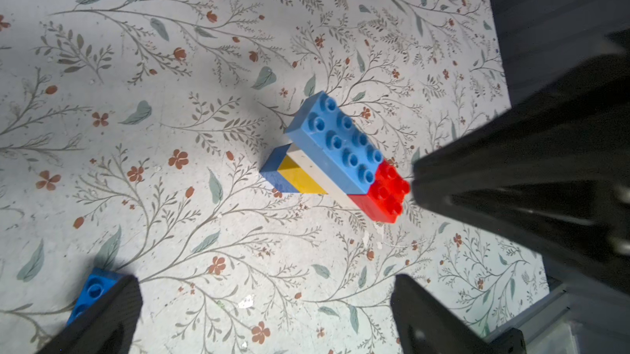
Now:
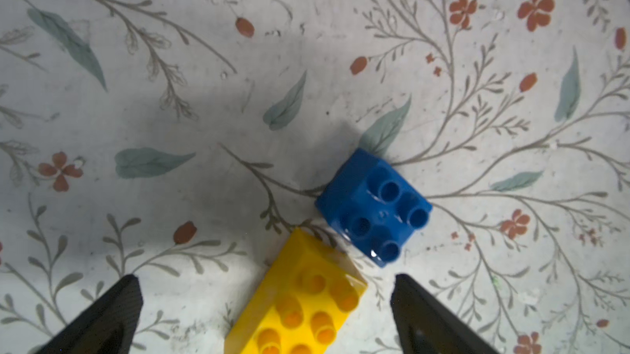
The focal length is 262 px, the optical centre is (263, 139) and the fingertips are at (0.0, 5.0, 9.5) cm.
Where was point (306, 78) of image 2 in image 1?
[44, 243]
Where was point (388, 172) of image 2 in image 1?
[102, 285]
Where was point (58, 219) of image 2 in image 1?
out of view
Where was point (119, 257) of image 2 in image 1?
out of view
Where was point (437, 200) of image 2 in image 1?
[160, 274]
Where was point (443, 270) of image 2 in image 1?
[182, 314]
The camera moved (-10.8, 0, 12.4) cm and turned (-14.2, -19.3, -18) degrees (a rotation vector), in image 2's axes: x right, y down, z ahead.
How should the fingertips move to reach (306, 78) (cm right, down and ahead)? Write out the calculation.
In image 1: (44, 243)
Lens distortion: small
Without the rotation = (44, 243) rotated by (14.2, 19.3, 18) degrees = (161, 117)
Shift in x = 161 - 306 = -145 px
Pixels from centre = 161 - 263 = -102 px
Depth = (focal length × move right - pixels from centre × move ahead) / shift = (262 × (-10.8) - (-102) × 12.4) / (-145) = (-2829.6 - (-1264.8)) / (-145) = -1564.8 / (-145) = 10.8 cm
Right of the camera ≈ 1.8 cm
Down from the camera ≈ -2.3 cm
From the fingertips = (right, down, depth) - fingertips = (1.8, -2.3, 10.8) - (0.0, 5.0, 9.5) = (1.8, -7.3, 1.3) cm
Is that point where the fingertips would close? no
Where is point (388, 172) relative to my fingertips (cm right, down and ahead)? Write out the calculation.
In image 1: (102, 285)
Lens distortion: small
Without the rotation = (102, 285) rotated by (14.2, 19.3, 18) degrees = (193, 164)
Shift in x = 193 - 388 = -195 px
Pixels from centre = 193 - 263 = -70 px
Depth = (focal length × move right - pixels from centre × move ahead) / shift = (262 × (-10.8) - (-70) × 12.4) / (-195) = (-2829.6 - (-868)) / (-195) = -1961.6 / (-195) = 10.1 cm
Right of the camera = (x - centre x) × depth / focal length = (388 - 263) × 10.1 / 262 = 4.8 cm
Down from the camera = (y - centre y) × depth / focal length = (172 - 139) × 10.1 / 262 = 1.3 cm
From the fingertips = (right, down, depth) - fingertips = (4.8, 1.3, 10.1) - (0.0, 5.0, 9.5) = (4.8, -3.7, 0.6) cm
Is that point where the fingertips would close? no
